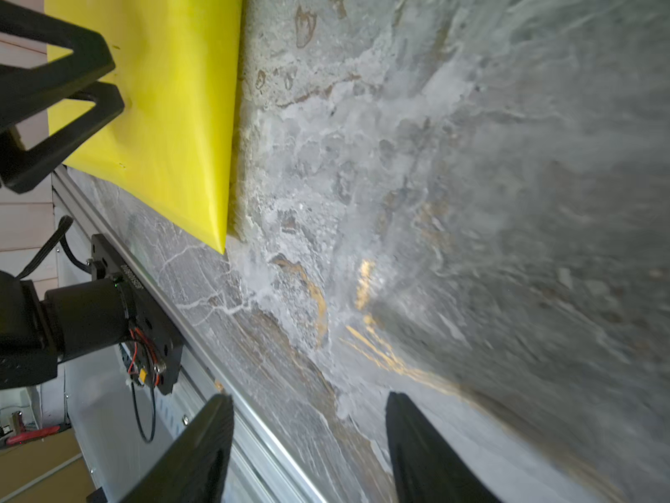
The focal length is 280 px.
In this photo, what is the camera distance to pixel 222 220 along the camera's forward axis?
0.17 metres

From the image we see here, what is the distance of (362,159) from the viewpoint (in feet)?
0.41

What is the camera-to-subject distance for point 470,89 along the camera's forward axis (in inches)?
3.86

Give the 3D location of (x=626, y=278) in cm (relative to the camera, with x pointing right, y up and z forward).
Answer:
(8.1, -0.7, 8.5)

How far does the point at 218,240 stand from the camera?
0.17m

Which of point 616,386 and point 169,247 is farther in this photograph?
point 169,247

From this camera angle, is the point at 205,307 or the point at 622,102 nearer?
the point at 622,102

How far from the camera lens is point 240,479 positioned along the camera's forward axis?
21.8 cm

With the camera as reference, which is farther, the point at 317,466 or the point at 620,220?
the point at 317,466

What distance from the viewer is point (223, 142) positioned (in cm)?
15.7

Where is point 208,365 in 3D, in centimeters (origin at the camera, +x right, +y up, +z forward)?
(-10.4, -8.6, 22.4)

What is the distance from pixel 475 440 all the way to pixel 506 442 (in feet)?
0.04

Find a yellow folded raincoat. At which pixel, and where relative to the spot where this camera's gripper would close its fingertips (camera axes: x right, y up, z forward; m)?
(169, 109), offset (-0.093, 0.129, 0.065)

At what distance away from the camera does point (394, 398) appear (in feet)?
0.30

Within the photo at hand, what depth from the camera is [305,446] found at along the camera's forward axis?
0.17 metres

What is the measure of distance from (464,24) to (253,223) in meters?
0.13

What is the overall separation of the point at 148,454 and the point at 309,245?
372mm

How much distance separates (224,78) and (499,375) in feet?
0.59
